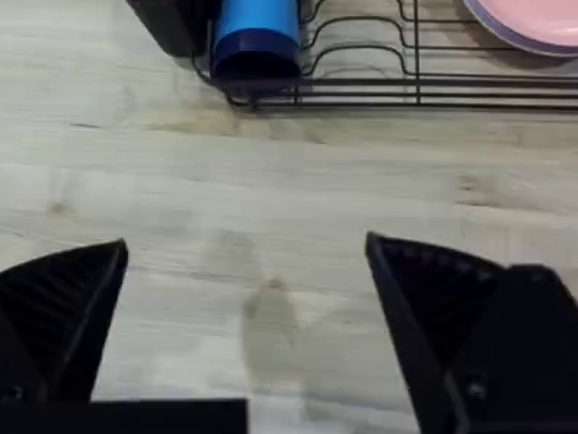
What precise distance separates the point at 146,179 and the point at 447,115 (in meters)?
0.285

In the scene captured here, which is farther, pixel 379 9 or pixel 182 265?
pixel 379 9

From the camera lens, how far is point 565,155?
0.491m

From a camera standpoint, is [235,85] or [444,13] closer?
[235,85]

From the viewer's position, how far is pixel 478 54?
1.673 ft

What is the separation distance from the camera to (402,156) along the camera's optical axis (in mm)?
494

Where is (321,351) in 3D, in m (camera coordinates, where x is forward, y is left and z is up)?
(0.461, -0.026, -0.114)

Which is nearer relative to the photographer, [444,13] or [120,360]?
[120,360]

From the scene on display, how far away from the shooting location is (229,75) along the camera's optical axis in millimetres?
456

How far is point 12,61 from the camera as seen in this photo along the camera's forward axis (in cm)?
52.2

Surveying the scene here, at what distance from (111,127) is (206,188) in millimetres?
115

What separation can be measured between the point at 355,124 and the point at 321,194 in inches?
2.93

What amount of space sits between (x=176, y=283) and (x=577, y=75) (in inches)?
16.07

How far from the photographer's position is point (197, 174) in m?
0.494

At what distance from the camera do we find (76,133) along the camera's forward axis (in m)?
0.505

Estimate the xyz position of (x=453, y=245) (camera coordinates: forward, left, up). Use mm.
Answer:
(477, -141, -24)

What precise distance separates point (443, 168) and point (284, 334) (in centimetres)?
20.4

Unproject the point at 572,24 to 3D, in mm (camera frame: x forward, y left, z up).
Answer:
(479, -243, 167)

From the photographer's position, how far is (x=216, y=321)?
468 millimetres

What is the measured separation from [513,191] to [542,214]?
0.100ft

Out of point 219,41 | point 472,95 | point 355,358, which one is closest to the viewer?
point 219,41

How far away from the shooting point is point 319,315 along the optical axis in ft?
1.533

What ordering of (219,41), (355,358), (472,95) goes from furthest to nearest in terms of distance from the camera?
(472,95) > (355,358) > (219,41)
